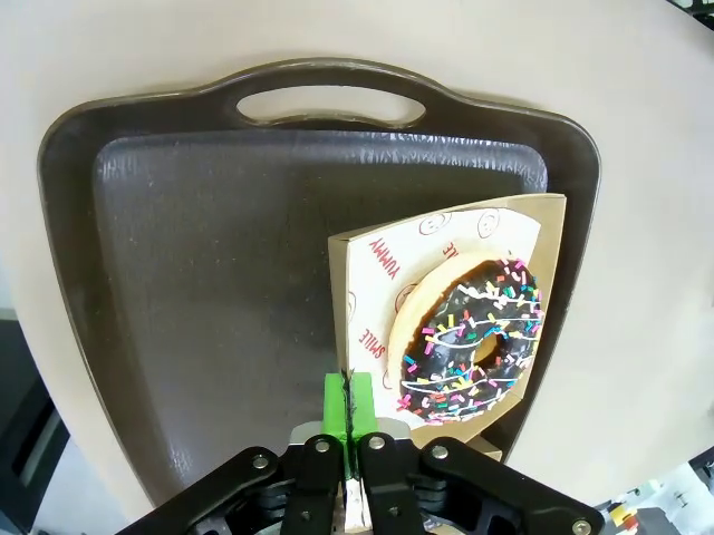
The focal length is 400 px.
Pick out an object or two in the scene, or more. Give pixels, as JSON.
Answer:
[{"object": "sprinkled donut", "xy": [474, 340]}]

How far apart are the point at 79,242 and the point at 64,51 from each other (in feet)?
0.338

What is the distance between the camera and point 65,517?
1500mm

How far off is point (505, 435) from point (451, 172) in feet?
0.650

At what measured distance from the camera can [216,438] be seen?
26.1 cm

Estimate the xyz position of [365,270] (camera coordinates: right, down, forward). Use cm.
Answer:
(0.3, -0.1, 15.4)

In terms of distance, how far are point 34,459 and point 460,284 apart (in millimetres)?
1180

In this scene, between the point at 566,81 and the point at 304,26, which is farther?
the point at 566,81

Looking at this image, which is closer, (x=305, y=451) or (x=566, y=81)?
(x=305, y=451)

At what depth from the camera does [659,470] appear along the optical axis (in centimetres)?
45.1

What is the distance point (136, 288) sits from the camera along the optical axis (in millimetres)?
205

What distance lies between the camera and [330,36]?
0.548 feet

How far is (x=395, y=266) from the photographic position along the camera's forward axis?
0.522 ft

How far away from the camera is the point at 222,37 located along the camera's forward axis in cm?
16.0

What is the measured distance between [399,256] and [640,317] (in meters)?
0.252

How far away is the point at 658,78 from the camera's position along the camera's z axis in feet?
0.627

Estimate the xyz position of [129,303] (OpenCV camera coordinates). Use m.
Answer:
(-0.131, 0.018, 0.208)

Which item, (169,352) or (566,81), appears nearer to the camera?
(566,81)
